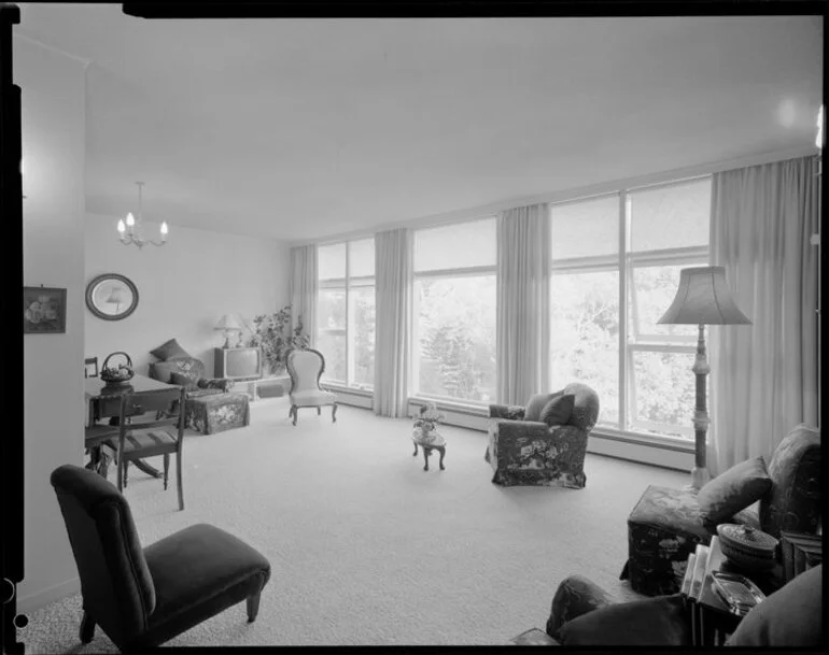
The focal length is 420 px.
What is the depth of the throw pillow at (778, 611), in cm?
81.6
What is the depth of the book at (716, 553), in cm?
148.7
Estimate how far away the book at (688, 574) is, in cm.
134.4
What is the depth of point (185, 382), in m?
5.625
